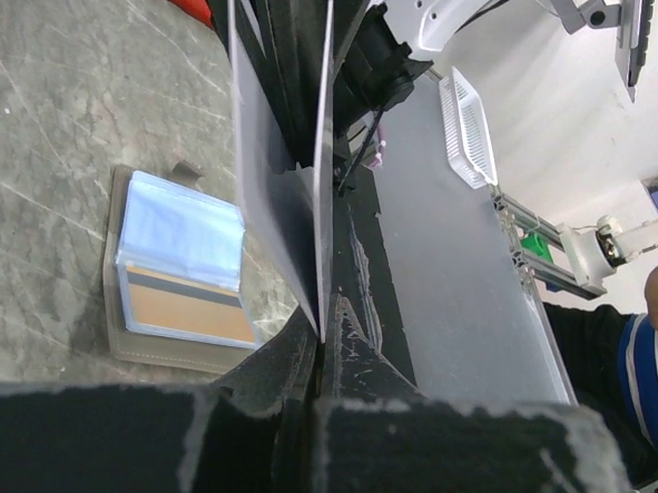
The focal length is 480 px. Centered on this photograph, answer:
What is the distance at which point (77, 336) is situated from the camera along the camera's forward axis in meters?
0.291

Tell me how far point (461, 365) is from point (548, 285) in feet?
1.737

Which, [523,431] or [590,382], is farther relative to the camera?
[590,382]

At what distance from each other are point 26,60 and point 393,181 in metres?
0.431

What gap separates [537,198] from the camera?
2100mm

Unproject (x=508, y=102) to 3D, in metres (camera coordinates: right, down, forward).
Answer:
(0.529, -0.423, 1.394)

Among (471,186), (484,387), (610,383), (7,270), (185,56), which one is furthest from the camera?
(610,383)

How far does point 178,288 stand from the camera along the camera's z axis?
1.095ft

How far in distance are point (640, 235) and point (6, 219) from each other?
3.654 ft

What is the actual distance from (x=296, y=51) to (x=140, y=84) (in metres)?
0.362

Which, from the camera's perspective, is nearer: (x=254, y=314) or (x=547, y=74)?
(x=254, y=314)

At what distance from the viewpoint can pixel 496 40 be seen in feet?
3.772

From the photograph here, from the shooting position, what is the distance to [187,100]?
442mm

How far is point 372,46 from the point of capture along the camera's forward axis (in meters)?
0.481

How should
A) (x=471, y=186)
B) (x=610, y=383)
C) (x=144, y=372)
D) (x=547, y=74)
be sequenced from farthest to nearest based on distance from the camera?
(x=547, y=74)
(x=610, y=383)
(x=471, y=186)
(x=144, y=372)

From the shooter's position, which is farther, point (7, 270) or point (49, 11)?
point (49, 11)

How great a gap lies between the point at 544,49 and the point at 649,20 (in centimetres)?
65.9

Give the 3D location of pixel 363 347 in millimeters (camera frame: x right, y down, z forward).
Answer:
(7, 21, 99)

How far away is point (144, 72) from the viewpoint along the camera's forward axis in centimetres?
42.0

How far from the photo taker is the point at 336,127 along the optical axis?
0.554 metres

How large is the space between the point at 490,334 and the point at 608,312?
635 mm

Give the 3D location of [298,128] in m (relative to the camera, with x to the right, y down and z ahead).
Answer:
(-0.006, -0.025, 0.103)

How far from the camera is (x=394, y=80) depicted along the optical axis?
491 millimetres
